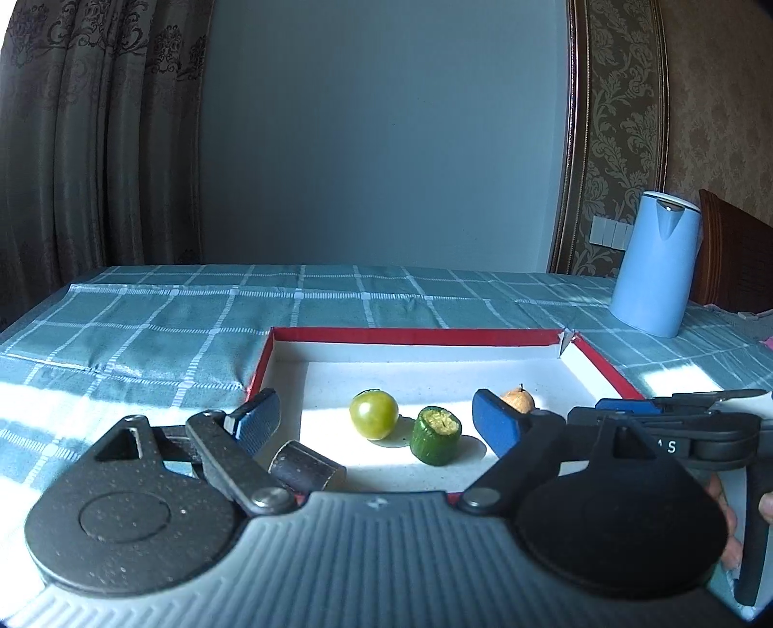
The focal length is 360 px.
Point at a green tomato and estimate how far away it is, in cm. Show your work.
Location: (373, 414)
Edges: (356, 395), (392, 431)
Apparent span = sqrt((392 - 356)**2 + (431 - 395)**2) = 51 px
Actual span ~ 3.5 cm
Distance from the camera = focal length * actual span / apparent span = 360 * 3.5 / 51 = 24.7 cm
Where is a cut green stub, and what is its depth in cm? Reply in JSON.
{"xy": [435, 435], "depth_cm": 21.8}
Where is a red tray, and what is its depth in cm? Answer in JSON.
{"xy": [411, 336], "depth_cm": 34.2}
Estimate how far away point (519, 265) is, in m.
1.130
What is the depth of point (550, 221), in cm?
101.6
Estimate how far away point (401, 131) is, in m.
1.024
